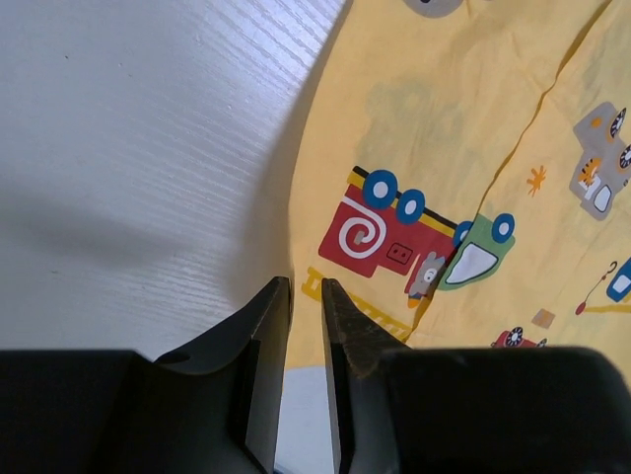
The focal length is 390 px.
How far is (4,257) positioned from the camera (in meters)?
0.124

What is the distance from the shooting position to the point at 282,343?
15.6cm

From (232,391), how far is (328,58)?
127 millimetres

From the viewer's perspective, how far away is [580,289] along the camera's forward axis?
32.6 cm

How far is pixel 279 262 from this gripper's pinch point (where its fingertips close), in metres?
0.029

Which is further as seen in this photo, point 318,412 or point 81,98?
point 318,412

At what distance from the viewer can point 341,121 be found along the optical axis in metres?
0.162

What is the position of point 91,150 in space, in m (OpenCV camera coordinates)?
(-0.074, -0.030, 0.124)

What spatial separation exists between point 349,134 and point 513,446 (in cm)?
15.0

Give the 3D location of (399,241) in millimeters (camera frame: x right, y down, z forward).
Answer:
(43, -1, 204)

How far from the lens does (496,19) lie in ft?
0.580

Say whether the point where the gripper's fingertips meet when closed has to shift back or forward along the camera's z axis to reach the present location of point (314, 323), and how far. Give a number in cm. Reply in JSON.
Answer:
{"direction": "forward", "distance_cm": 5.0}

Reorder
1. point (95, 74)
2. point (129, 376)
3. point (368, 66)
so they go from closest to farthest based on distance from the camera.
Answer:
1. point (129, 376)
2. point (95, 74)
3. point (368, 66)

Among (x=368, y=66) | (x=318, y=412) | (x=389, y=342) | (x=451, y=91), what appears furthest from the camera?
(x=318, y=412)

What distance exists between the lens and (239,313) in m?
0.105

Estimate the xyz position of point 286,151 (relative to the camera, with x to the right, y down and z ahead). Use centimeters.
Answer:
(-1.3, -3.7, 15.6)

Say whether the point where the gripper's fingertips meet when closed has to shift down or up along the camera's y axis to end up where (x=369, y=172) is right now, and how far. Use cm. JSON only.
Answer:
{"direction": "up", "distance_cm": 4.9}

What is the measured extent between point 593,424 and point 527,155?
22.9cm

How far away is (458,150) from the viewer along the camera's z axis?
19.8cm

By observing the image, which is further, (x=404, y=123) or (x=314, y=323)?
(x=314, y=323)

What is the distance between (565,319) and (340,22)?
12.63 inches

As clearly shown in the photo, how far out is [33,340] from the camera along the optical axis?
0.138m

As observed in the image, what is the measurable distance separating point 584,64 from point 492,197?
0.294ft

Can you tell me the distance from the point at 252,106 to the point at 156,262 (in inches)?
2.75

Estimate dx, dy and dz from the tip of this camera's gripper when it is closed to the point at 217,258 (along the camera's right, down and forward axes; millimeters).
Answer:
(-36, -10, 11)

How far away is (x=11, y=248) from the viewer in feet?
0.407

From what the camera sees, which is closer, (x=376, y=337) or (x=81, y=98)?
(x=376, y=337)
